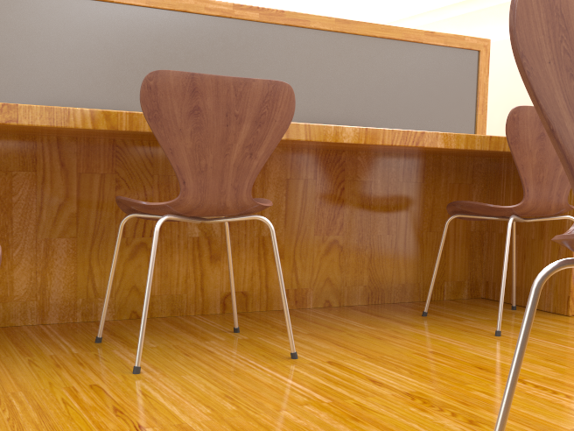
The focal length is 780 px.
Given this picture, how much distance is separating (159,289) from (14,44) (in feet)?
2.78

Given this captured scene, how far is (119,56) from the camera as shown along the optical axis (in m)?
2.42

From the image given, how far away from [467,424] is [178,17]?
163cm

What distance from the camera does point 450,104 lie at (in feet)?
9.91

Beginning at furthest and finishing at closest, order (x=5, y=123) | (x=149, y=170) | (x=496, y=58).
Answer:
(x=496, y=58) → (x=149, y=170) → (x=5, y=123)

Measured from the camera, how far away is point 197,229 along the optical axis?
2.52 metres

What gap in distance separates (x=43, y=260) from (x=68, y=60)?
60 cm

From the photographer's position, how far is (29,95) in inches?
90.7

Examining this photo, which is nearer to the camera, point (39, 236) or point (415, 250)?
point (39, 236)

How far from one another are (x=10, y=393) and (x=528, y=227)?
1978 mm

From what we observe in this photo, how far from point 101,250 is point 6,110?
671mm

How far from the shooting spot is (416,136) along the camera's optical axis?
7.69ft

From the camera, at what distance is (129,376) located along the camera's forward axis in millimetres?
1730

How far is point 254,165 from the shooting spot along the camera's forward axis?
1.89 meters

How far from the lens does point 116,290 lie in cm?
240

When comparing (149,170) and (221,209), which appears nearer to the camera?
(221,209)

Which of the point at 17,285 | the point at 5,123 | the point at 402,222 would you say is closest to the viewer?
the point at 5,123

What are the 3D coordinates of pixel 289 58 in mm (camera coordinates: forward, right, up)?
(2691, 8, 538)

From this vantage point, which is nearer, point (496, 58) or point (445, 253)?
point (445, 253)

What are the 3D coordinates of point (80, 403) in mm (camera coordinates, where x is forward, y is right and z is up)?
(1512, -405, -369)

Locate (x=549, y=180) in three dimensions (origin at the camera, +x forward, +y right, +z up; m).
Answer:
(2.40, 0.81, 0.11)

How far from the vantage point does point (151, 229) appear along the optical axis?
2.45 m

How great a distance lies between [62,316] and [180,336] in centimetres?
41
